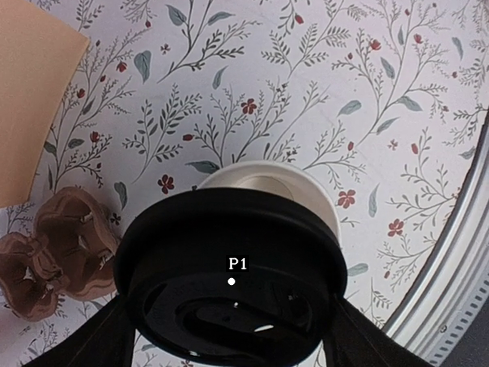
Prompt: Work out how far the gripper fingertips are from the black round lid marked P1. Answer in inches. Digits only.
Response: 1.2

